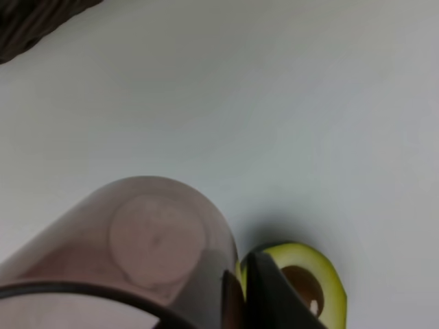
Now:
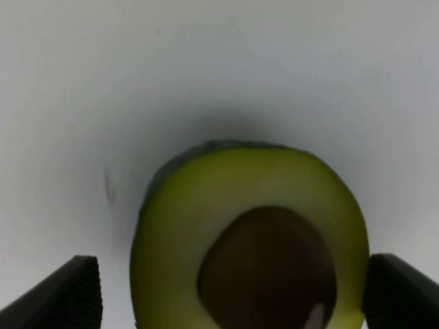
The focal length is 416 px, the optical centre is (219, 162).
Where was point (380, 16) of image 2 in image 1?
[291, 168]
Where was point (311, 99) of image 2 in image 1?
[277, 213]
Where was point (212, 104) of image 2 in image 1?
[234, 232]
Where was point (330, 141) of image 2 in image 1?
[296, 227]
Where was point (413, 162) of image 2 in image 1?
[341, 221]
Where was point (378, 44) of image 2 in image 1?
[297, 179]
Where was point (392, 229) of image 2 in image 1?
[348, 257]
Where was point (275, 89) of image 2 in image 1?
[259, 215]
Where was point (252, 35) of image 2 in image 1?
[239, 198]
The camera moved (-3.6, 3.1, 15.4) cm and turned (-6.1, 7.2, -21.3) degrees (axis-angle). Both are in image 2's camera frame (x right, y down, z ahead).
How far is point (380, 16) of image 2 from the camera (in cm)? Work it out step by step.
Match in image 1: (291, 168)
Lens distortion: small
With the camera's turn undone = (291, 168) rotated by (6.1, -7.2, 21.3) degrees = (240, 141)
Parallax in x = 240 - 380 = -140 px
Pixels from centre = 240 - 219 = 21 px
Depth = (focal length * move right - pixels from centre * move ahead) / parallax = (416 * (-3.6) - 21 * 15.4) / (-140) = (-1497.6 - 323.4) / (-140) = -1821 / (-140) = 13.0 cm
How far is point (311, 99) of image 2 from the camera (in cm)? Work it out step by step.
Match in image 1: (277, 213)
Lens distortion: small
With the camera's turn undone = (277, 213) rotated by (6.1, -7.2, 21.3) degrees = (211, 177)
Parallax in x = 211 - 311 = -100 px
Pixels from centre = 211 - 219 = -8 px
Depth = (focal length * move right - pixels from centre * move ahead) / parallax = (416 * (-3.6) - (-8) * 15.4) / (-100) = (-1497.6 - (-123.2)) / (-100) = -1374.4 / (-100) = 13.7 cm
